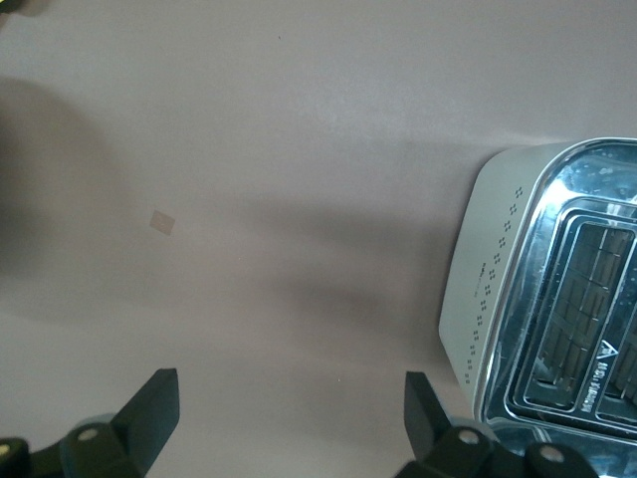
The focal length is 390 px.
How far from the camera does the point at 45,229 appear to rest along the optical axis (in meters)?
0.499

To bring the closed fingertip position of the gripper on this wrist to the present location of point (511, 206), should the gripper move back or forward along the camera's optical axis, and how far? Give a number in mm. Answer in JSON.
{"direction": "forward", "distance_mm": 131}

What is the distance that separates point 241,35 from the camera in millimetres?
428

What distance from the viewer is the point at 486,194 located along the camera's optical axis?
1.194 ft

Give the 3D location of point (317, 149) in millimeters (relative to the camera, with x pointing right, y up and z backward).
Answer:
(-5, 104, -443)

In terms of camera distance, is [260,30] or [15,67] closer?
[260,30]

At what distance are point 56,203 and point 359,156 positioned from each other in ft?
1.281

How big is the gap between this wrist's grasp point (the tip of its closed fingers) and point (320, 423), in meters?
0.395

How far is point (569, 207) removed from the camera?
0.254m

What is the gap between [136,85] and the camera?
0.451 m

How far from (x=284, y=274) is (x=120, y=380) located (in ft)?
0.940

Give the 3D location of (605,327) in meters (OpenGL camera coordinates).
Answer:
(0.199, -0.061, -0.267)

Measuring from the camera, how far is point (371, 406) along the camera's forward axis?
50.0cm

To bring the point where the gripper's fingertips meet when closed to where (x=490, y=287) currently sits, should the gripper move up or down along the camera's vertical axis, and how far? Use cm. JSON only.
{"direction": "up", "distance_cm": 2.3}

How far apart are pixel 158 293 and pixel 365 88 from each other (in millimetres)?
360

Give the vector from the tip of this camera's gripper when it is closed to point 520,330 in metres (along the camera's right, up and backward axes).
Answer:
(0.152, -0.004, -0.108)

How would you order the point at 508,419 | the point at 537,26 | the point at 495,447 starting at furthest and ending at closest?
the point at 537,26 → the point at 508,419 → the point at 495,447

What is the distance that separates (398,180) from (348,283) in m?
0.135

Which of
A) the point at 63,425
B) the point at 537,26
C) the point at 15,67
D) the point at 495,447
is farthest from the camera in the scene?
the point at 63,425

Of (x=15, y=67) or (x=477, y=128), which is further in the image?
(x=15, y=67)

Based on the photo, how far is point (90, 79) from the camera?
0.456 metres

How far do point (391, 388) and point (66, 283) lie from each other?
0.452 metres

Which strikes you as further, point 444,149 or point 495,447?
point 444,149

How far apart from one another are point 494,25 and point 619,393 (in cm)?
36.3

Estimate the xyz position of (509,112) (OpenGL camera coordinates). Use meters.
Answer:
(0.202, 0.138, -0.412)

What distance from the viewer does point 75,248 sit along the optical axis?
49.9cm

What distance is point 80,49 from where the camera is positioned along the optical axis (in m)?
0.451
